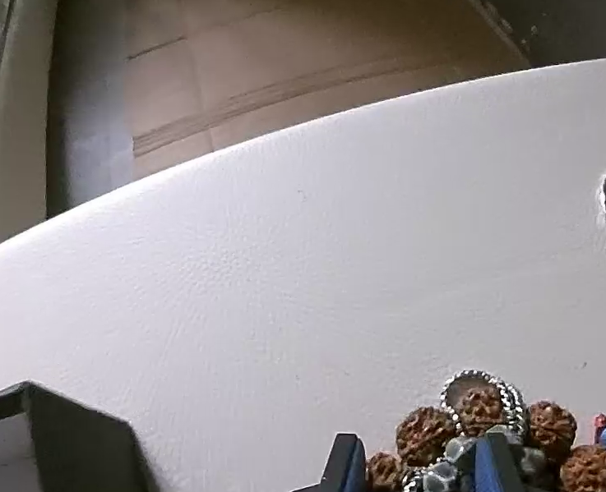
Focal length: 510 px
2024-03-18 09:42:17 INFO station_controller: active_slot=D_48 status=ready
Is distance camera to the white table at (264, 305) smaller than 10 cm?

No

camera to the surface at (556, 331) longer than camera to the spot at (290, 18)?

No

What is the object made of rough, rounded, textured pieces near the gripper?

It is a string of beads, possibly a bracelet or necklace.

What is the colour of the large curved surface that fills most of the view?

White

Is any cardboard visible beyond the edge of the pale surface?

Yes, it is.

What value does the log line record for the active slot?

The active slot is recorded as D_48.

